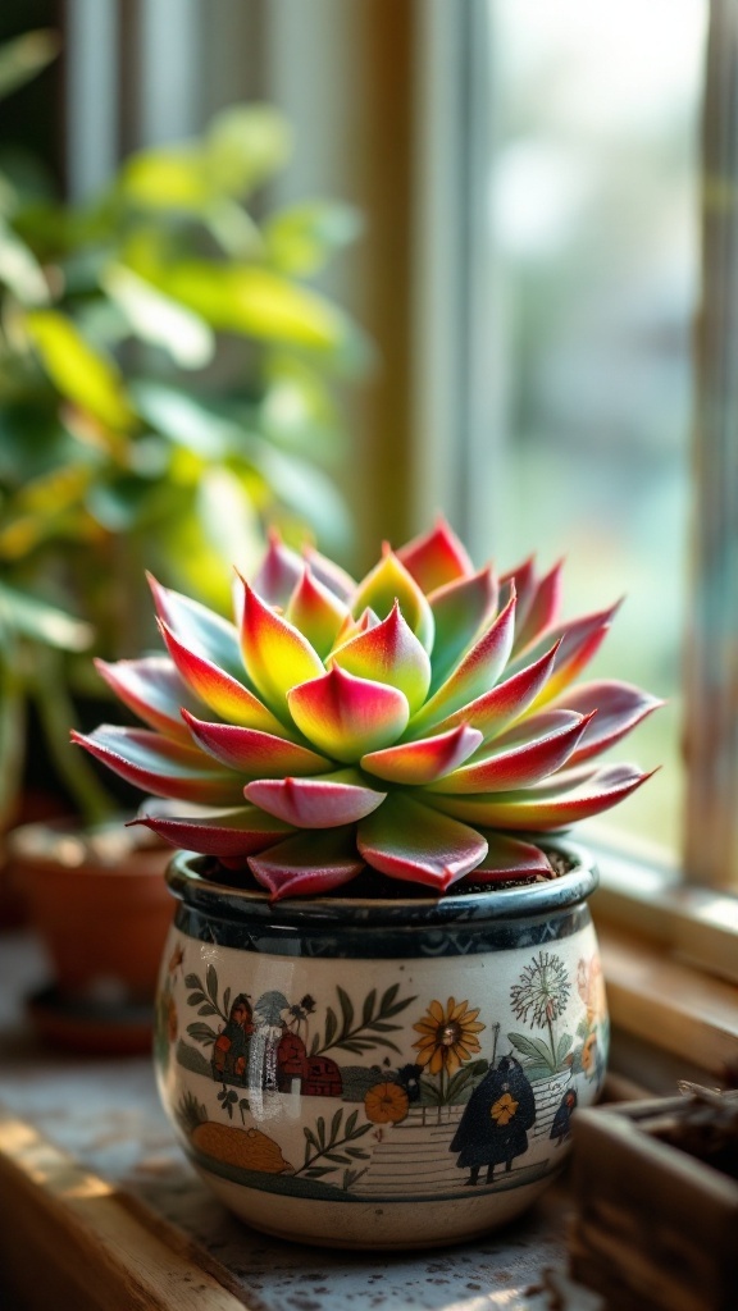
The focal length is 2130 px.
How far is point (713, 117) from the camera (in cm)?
64.0
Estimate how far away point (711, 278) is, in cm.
64.4
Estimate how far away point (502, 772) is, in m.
0.50
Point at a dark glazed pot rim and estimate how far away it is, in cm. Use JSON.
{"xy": [383, 910], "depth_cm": 49.8}
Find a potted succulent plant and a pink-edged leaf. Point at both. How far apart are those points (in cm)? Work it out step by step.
Potted succulent plant: pixel (378, 884), depth ≈ 52.0 cm
Pink-edged leaf: pixel (543, 802), depth ≈ 51.9 cm
Gap across the image ≈ 4.5 cm
Depth gap = 52.0 − 51.9 = 0.1 cm
Distance = √(gap across the image² + depth gap²) = √(4.5² + 0.1²) = 4.5 cm
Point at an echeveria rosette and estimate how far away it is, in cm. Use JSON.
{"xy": [373, 721], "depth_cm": 50.2}
